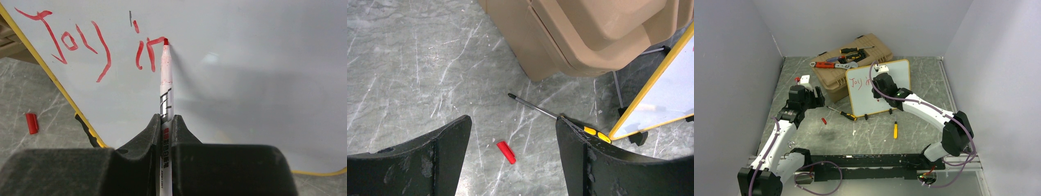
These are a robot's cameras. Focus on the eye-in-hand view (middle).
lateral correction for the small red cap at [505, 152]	left
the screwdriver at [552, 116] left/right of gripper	right
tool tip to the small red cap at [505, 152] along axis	3.2 centimeters
